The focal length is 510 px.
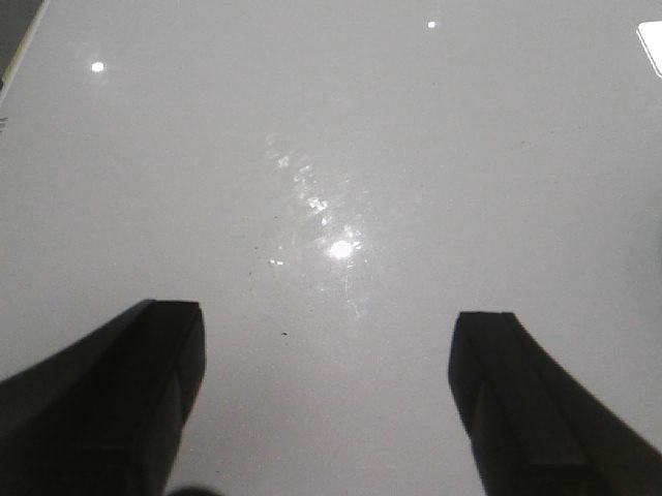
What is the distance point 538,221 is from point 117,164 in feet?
1.10

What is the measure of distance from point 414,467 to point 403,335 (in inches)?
2.95

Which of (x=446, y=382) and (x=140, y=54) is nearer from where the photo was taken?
(x=446, y=382)

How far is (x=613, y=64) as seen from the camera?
16.89 inches

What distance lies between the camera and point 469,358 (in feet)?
0.32

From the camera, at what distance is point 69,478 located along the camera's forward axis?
7.2cm

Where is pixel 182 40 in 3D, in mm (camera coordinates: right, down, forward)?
(-149, -184, 510)

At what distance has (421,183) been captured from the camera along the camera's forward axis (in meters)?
0.38

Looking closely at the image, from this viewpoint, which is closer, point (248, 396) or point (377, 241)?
point (248, 396)

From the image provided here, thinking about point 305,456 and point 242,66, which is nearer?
point 305,456

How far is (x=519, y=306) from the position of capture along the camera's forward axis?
12.70 inches

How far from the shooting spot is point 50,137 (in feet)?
1.48

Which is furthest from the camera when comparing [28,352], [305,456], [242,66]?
[242,66]

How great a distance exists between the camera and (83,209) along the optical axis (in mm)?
403

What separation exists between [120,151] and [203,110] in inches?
3.09

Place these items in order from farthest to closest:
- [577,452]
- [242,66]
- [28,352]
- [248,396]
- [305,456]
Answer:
[242,66] → [28,352] → [248,396] → [305,456] → [577,452]

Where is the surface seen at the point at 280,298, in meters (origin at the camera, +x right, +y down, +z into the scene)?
(-0.034, 0.049, 0.342)

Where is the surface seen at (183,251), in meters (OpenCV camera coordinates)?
(-0.108, 0.019, 0.371)

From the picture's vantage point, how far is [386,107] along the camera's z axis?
430mm

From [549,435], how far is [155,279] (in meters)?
0.33

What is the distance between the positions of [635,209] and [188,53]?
409 millimetres

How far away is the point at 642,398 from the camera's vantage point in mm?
286
